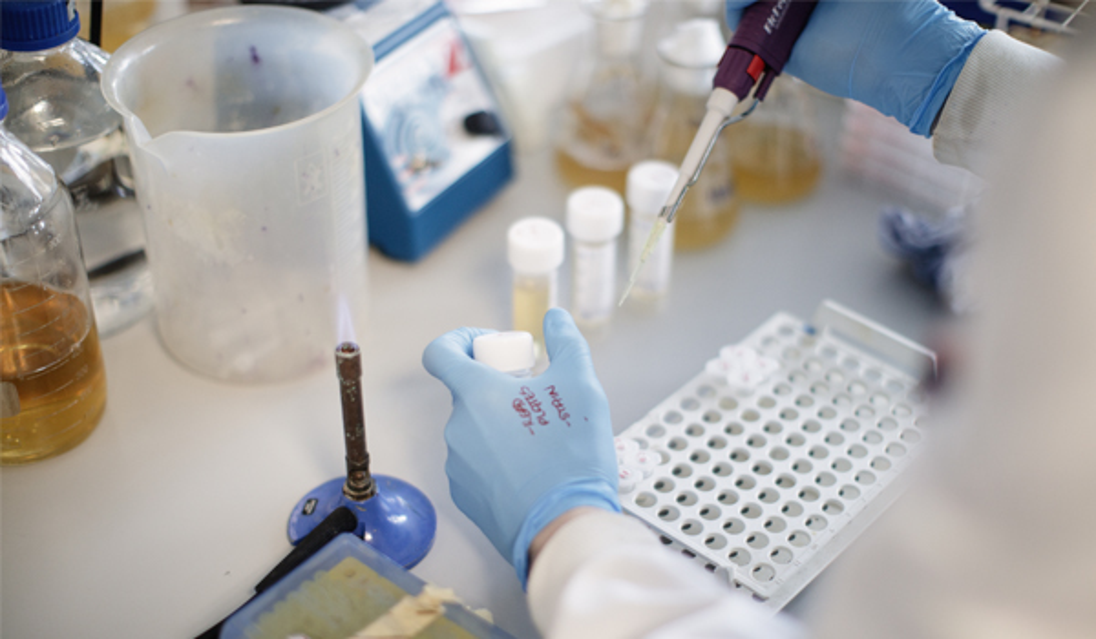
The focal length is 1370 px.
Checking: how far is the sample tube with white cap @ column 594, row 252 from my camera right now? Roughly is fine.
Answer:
31 inches
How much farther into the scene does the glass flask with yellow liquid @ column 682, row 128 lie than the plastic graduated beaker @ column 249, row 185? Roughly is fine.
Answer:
8 inches
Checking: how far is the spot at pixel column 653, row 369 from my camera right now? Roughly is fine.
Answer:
31 inches
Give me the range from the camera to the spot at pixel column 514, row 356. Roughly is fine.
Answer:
27 inches
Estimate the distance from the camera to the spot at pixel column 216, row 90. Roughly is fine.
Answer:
30 inches
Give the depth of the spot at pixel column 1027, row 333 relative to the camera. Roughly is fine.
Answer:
19 inches
